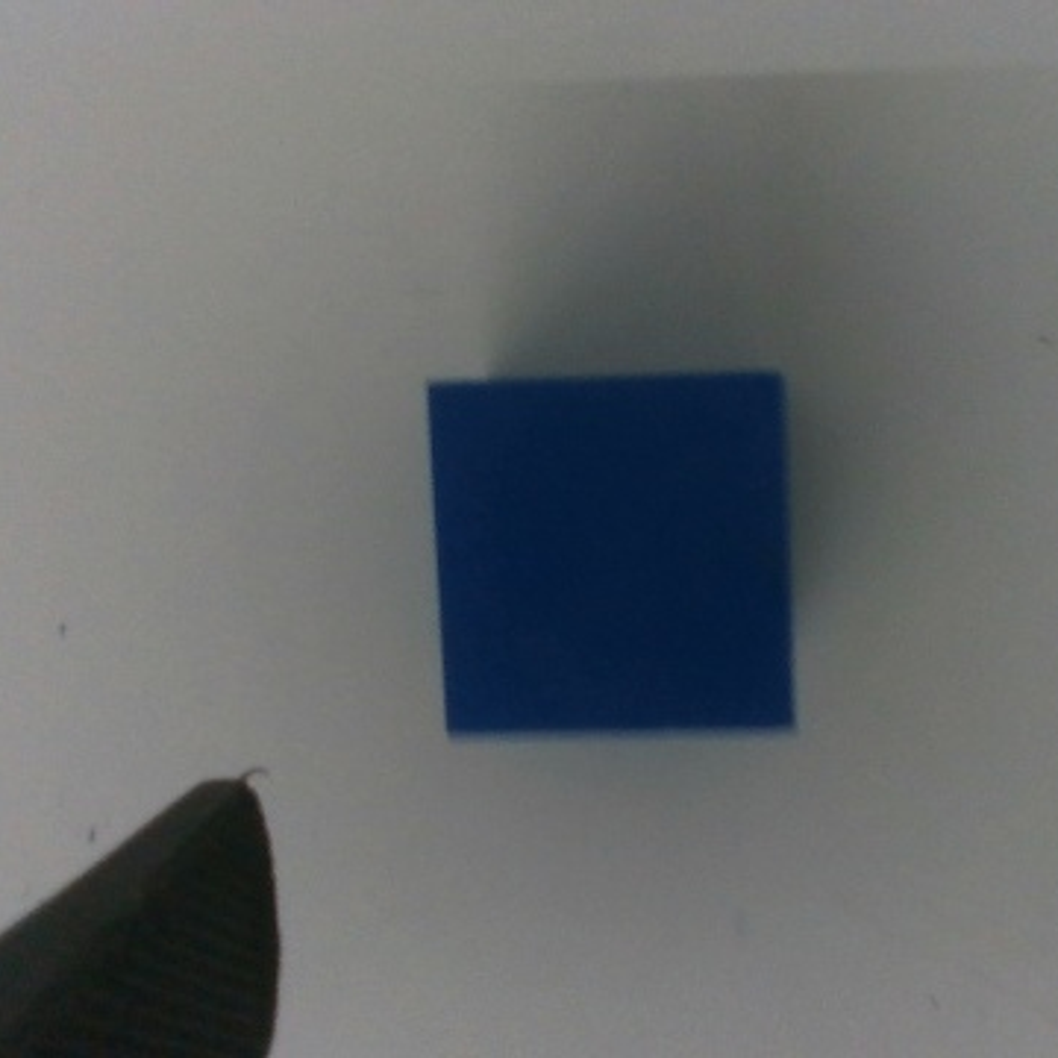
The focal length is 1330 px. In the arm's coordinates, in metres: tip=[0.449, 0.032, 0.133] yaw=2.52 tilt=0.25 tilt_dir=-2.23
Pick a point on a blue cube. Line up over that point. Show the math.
Blue cube: at (609, 553)
Going straight down, the gripper lands at: (658, 696)
Error right in the image: about -0.007 m
Error up in the image: about 0.020 m
Image right, in the arm's axes = (cos(yaw), sin(yaw)) = (cos(2.52), sin(2.52)) = (-0.813, 0.582)
Image up, in the arm's axes = (-sin(yaw), cos(yaw)) = (-0.582, -0.813)
Move = error right * image right + error up * image up = -0.007 * (-0.813, 0.582) + 0.020 * (-0.582, -0.813) = (-0.006, -0.020) m
Goal = tip + move = (0.449, 0.032) + (-0.006, -0.020) = (0.443, 0.012) m
Length of the move = sqrt((-0.006)^2 + (-0.020)^2) = 0.021 m
Lined up already (within 0.02 m)? 0.021 >= 0.02, so no
